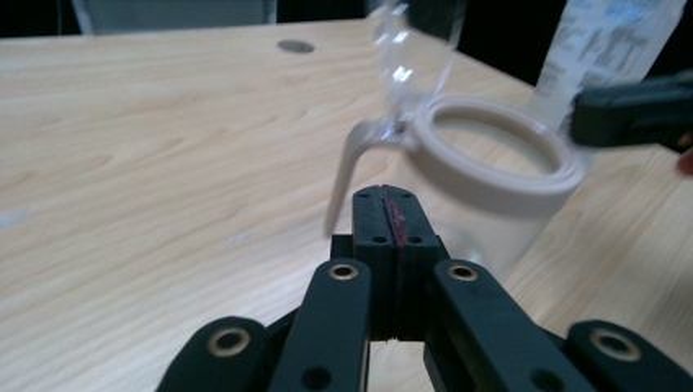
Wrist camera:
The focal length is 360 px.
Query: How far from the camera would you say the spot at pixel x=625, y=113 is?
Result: Around 5.9 inches.
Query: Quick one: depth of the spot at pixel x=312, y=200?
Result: Close to 9.7 inches.
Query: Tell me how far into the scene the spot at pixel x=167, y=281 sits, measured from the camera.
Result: The camera is 7.2 inches from the spot at pixel x=167, y=281.
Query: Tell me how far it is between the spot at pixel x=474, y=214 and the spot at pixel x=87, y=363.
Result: They're about 6.9 inches apart.
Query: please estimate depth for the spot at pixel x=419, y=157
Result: The depth is 5.9 inches.
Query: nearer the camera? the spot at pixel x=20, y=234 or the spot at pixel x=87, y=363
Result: That's the spot at pixel x=87, y=363.
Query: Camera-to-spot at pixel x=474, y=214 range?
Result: 5.8 inches from the camera.
